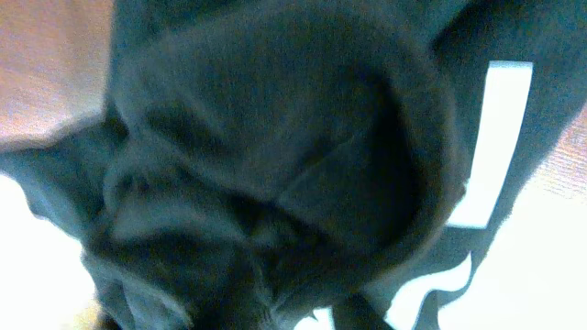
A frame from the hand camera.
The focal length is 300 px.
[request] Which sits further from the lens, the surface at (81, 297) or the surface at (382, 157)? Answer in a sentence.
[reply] As for the surface at (382, 157) and the surface at (81, 297), the farther away is the surface at (81, 297).
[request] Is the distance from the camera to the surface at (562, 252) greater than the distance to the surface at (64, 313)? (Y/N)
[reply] N
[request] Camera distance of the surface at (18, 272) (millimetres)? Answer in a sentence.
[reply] The depth of the surface at (18, 272) is 272 mm.
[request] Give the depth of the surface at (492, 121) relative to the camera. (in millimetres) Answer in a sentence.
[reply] The surface at (492, 121) has a depth from the camera of 85 mm.
